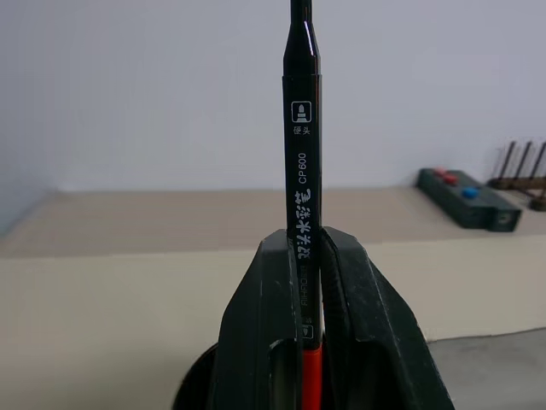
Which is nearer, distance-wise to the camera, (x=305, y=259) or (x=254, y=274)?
(x=254, y=274)

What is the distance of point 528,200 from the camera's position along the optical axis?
0.606 m

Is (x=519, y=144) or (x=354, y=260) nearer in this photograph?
(x=354, y=260)

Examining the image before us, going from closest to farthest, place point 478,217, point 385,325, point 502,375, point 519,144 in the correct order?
point 385,325
point 502,375
point 478,217
point 519,144

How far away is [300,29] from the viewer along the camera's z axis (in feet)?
0.296

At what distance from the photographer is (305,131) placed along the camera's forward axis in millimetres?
95

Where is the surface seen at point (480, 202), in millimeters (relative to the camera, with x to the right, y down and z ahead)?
(313, -8, 502)

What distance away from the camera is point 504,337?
0.262m

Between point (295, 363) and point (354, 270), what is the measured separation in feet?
0.080

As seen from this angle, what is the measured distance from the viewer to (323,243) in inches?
3.72

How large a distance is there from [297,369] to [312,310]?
39mm

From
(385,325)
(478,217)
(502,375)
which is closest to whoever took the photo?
(385,325)

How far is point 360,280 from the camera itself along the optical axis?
7.1 centimetres

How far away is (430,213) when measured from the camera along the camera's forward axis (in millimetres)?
552

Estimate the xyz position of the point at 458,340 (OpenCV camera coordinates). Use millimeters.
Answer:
(144, 104, 259)

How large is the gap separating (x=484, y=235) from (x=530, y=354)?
263 millimetres

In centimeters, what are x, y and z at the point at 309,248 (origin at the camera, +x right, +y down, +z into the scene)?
(1.0, 1.2, 9.9)

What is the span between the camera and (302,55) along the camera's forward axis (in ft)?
0.300

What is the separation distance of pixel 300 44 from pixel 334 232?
0.053 m

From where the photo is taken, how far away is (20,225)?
0.458 meters

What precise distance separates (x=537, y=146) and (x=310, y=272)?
0.778 meters

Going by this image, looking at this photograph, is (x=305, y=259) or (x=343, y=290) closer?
(x=343, y=290)
